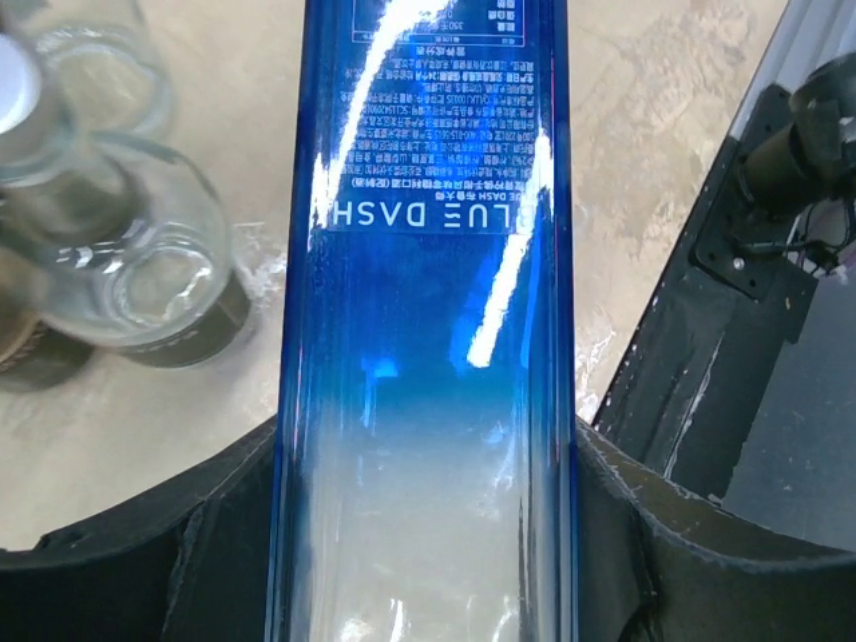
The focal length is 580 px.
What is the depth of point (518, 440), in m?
0.111
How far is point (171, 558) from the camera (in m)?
0.074
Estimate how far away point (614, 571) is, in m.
0.090
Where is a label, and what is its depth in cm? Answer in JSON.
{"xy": [438, 70], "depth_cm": 12.1}
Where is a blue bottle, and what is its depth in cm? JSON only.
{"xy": [421, 534], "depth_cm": 10.7}
